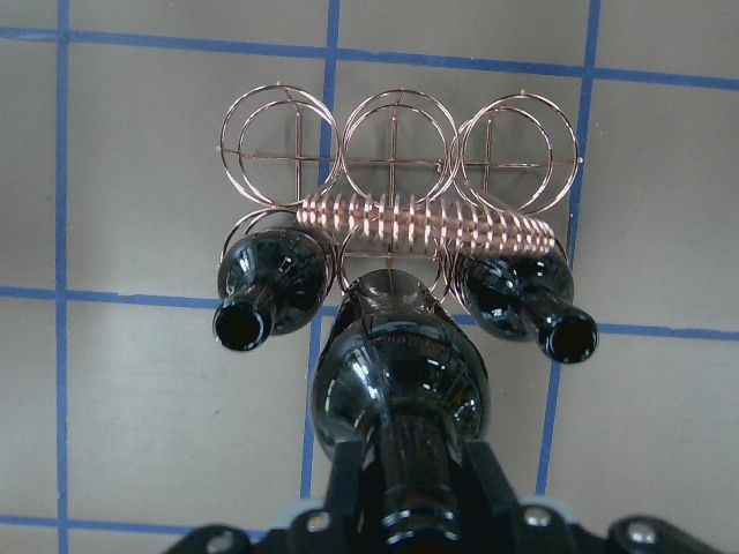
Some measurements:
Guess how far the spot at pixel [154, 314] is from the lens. Looks like 50.8 cm.
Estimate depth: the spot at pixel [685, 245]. Depth: 50.5 cm.
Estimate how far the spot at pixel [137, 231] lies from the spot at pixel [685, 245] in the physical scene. About 51.5 cm apart.
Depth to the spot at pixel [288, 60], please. It's roughly 47.8 cm from the lens.
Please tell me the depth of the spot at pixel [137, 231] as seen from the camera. The camera is 49.7 cm from the spot at pixel [137, 231].
